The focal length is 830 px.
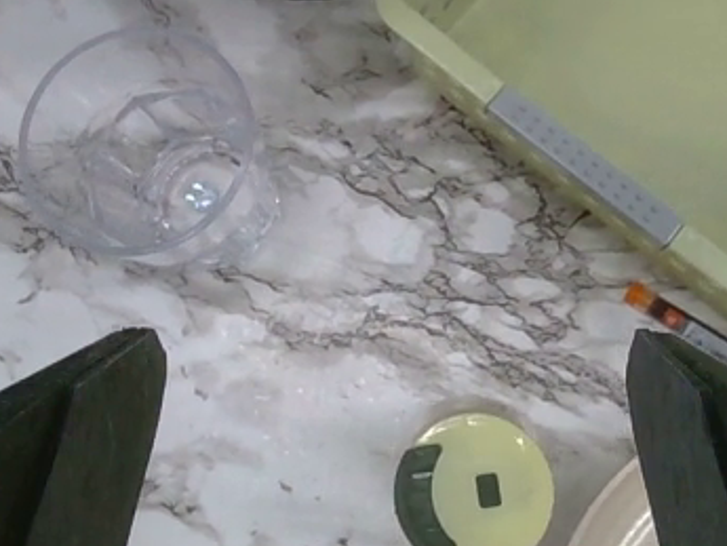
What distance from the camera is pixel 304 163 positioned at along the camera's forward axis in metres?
0.381

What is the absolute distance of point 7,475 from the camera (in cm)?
9.8

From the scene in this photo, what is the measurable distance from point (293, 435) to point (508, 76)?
7.35 inches

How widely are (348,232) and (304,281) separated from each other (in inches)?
1.15

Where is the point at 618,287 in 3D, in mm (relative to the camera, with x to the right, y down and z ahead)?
(112, 6, 354)

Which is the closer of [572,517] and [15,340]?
[572,517]

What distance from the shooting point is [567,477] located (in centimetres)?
34.3

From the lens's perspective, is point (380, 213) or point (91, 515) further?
point (380, 213)

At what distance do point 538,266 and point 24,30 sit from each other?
27.1cm

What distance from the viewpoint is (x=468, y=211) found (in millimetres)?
368

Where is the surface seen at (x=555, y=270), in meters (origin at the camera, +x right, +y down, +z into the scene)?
(0.085, -0.001, 0.359)

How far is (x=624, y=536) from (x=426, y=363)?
10.9 cm

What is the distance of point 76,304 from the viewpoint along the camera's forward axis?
0.381 m

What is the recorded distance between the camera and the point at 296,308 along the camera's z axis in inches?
14.54

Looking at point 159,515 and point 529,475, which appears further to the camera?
point 159,515

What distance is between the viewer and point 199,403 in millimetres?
367

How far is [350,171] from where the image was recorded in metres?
0.378

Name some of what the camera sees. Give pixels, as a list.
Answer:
- red pen (719, 346)
